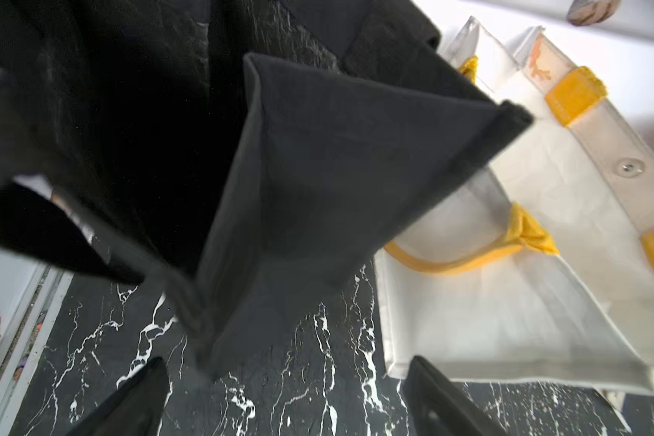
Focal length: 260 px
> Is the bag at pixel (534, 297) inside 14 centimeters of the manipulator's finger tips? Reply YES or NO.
NO
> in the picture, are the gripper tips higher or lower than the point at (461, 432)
higher
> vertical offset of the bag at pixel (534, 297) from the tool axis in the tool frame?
down by 3.1 centimeters
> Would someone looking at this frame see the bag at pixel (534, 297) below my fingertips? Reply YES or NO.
NO
